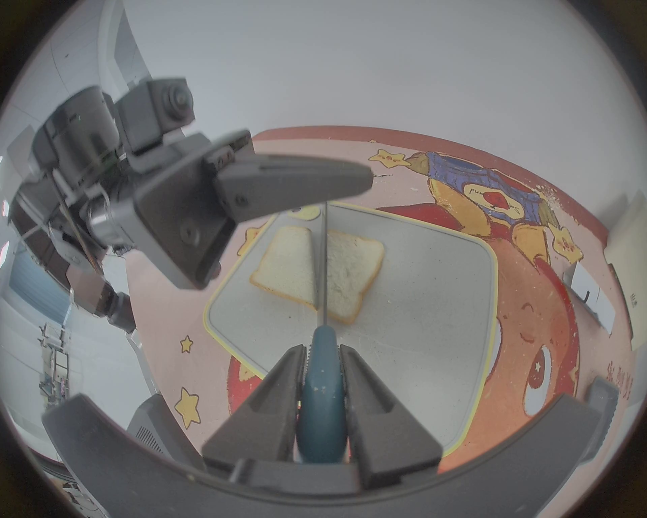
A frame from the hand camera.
* **farther target (the surface at (x=237, y=165), the thin blade seen at (x=321, y=256)):** thin blade seen at (x=321, y=256)
* **3D distance between the thin blade seen at (x=321, y=256) and the surface at (x=294, y=283) (inches):** 1.4
* **spatial distance the surface at (x=237, y=165) to the surface at (x=270, y=142) (inches):** 17.4
* **the surface at (x=371, y=258) to the surface at (x=315, y=183) dist (inches):** 3.9
* **depth order the surface at (x=294, y=283) vs the surface at (x=217, y=177) - farther:** surface at (x=294, y=283)
